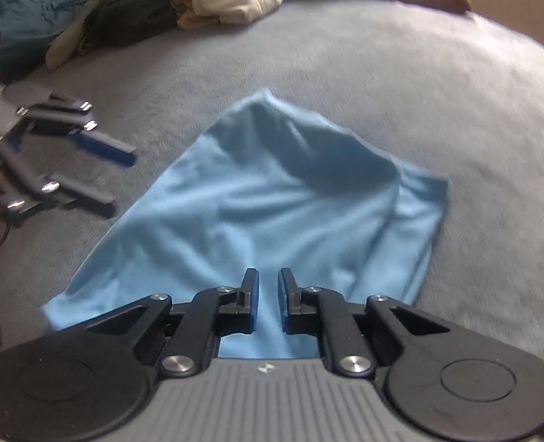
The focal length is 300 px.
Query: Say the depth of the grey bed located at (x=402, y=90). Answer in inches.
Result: 12.6 in
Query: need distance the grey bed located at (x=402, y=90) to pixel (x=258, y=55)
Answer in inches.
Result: 8.5 in
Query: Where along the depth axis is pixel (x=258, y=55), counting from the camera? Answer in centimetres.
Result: 39.7 cm
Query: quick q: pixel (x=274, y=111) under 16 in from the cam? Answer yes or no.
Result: yes
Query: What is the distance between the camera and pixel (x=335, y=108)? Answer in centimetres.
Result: 30.5 cm
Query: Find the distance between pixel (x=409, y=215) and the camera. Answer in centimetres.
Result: 21.4 cm
